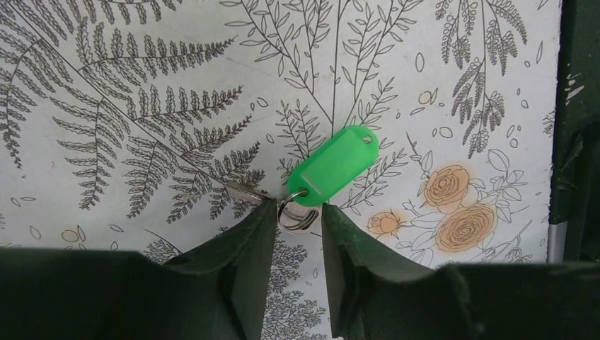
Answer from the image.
What's the 3D distance point x=393, y=76 to point x=279, y=263? -> 118 millimeters
How far is point x=301, y=185 from where the picture was taken? -> 146 millimeters
what is distance between point x=30, y=225 and point x=301, y=185 -> 127 millimeters
What depth would a depth sensor at the camera report for point x=555, y=127? -> 158 millimeters
Is point x=135, y=74 in excess of 200 millimeters from the lens? (yes/no) -> no
Looking at this photo, what's the depth of point x=30, y=225? -> 139 millimeters
